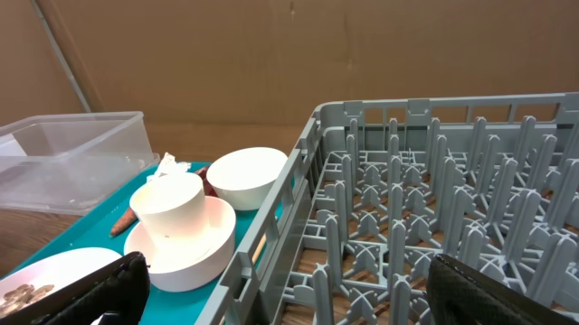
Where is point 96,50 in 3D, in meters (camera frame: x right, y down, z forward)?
(-0.518, -0.303, 0.790)

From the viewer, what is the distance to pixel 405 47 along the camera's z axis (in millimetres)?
508

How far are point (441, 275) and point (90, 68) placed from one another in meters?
1.049

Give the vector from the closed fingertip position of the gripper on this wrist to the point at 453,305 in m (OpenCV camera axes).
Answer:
(0.046, 0.005, -0.014)

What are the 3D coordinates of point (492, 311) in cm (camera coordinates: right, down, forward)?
(4.7, 3.4, 6.6)

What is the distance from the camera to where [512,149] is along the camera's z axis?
1.304ft

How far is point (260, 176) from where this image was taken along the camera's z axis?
1.436 ft

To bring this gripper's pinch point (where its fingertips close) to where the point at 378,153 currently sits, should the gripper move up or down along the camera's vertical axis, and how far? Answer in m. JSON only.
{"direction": "up", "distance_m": 0.048}

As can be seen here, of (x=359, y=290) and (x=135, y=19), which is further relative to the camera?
(x=135, y=19)

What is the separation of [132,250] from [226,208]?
107 millimetres

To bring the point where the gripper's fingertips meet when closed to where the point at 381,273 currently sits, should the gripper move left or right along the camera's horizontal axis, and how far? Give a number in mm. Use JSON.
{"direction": "right", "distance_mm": 89}

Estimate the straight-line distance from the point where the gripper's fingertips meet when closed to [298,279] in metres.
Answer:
0.206

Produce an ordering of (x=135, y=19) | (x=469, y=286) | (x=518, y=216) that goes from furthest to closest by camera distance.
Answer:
(x=135, y=19)
(x=518, y=216)
(x=469, y=286)

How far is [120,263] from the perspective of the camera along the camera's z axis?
0.269ft

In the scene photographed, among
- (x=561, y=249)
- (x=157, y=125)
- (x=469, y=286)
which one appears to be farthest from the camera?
(x=157, y=125)

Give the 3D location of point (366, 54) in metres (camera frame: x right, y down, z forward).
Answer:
(0.146, -0.196, 0.537)

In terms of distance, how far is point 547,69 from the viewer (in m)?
0.454

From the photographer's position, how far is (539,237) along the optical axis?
10.68 inches

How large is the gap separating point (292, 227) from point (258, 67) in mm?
434

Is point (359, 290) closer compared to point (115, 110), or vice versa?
point (359, 290)

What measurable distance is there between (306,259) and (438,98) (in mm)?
291

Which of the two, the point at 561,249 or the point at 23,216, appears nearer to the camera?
the point at 561,249

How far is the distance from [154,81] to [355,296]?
72.9 centimetres

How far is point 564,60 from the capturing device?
44.1cm

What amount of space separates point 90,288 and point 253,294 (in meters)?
0.165

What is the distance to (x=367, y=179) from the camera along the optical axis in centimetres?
40.9

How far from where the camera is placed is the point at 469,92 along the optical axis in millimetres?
506
